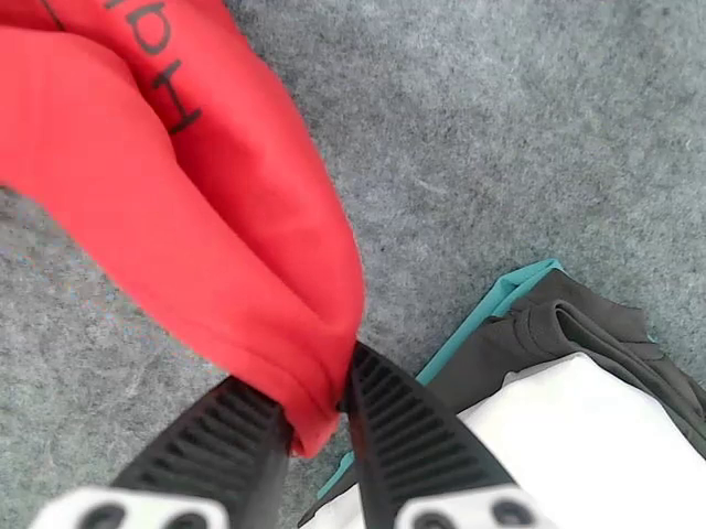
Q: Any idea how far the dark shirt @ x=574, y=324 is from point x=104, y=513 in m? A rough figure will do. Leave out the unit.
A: 0.17
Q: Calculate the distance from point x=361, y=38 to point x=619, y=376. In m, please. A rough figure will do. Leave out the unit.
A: 0.17
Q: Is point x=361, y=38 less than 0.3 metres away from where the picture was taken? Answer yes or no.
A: yes
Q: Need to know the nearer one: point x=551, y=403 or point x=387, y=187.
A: point x=551, y=403
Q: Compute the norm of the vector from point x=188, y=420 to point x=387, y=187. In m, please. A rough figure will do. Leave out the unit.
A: 0.15
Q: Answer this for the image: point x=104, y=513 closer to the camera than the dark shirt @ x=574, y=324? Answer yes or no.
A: yes
